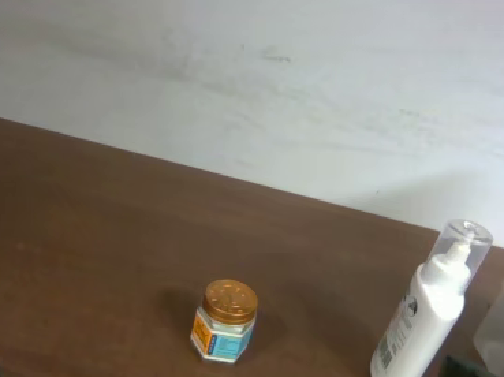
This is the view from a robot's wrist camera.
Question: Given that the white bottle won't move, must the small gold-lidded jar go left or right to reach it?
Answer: right

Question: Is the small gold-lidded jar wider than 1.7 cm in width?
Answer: Yes

